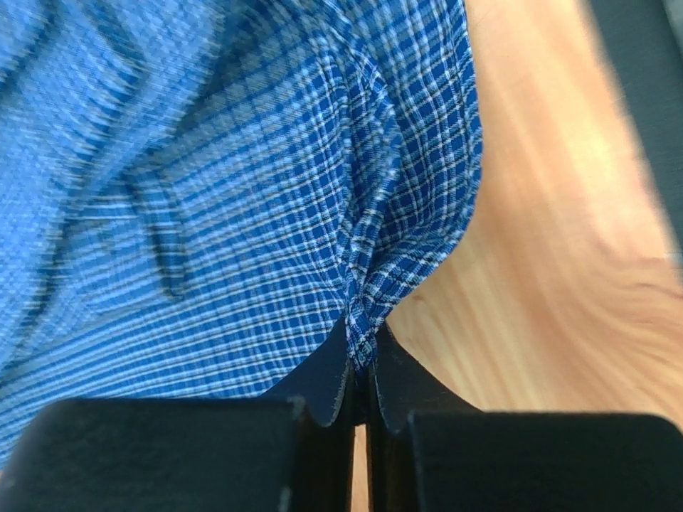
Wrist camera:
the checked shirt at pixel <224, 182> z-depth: 180 mm
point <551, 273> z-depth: 148 mm
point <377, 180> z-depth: 154 mm
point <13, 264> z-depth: 227 mm
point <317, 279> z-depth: 178 mm
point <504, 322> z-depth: 158 mm
